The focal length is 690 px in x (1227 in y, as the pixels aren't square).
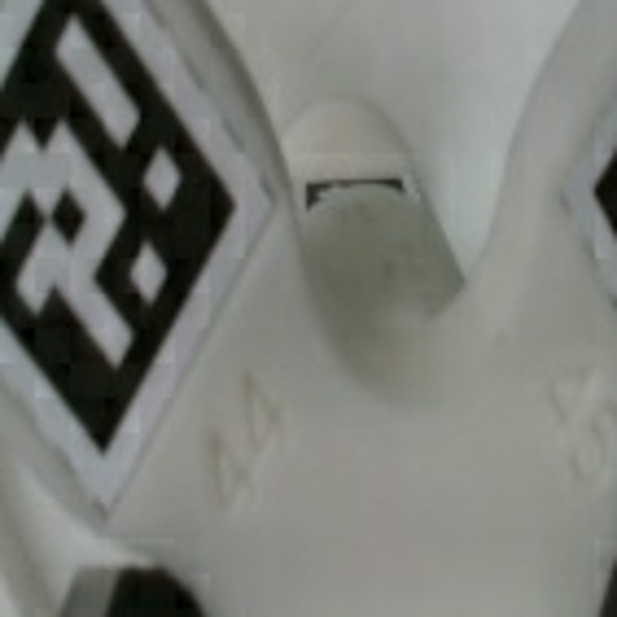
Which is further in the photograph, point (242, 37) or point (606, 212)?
point (242, 37)

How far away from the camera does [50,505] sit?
184 millimetres

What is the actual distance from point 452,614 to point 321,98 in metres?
0.112

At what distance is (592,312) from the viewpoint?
0.066 m

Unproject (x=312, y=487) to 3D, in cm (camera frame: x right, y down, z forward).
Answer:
(0.0, 1.0, 7.0)

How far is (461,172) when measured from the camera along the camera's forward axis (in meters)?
0.177

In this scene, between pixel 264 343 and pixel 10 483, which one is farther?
pixel 10 483

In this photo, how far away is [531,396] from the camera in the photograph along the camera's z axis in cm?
6.8

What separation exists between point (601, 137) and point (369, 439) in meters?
0.028

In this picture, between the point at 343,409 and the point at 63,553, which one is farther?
the point at 63,553

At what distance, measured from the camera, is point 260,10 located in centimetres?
16.9

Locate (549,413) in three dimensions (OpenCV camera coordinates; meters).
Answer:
(0.024, 0.006, 0.068)

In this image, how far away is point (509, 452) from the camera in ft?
0.227

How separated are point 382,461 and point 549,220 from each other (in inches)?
0.83

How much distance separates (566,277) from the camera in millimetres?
65

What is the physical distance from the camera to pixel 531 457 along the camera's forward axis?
6.9cm

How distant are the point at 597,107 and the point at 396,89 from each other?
113mm

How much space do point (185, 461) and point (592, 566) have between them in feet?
0.140

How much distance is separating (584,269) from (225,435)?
1.42 inches

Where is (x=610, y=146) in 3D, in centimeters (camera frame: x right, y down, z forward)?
(2.8, -0.8, 6.2)

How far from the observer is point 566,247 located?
64mm
